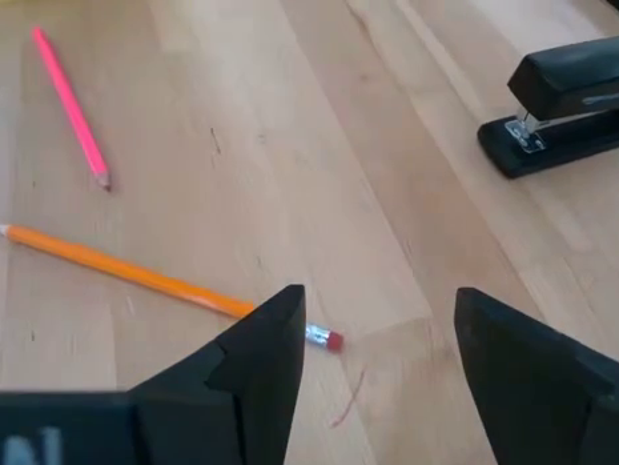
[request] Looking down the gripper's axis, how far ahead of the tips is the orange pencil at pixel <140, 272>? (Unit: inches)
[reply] 3.4 inches.
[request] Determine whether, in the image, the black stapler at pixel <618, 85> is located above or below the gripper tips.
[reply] Above.
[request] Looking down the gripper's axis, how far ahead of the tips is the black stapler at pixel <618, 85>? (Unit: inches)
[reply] 4.8 inches.
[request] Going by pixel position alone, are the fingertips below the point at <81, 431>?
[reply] No.
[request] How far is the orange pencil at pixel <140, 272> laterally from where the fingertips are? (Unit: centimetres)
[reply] Left 10.4 centimetres.
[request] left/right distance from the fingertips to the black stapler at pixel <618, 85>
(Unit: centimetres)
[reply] Right 12.4 centimetres.
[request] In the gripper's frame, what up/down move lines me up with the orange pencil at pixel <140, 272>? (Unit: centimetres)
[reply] Down 3.0 centimetres.
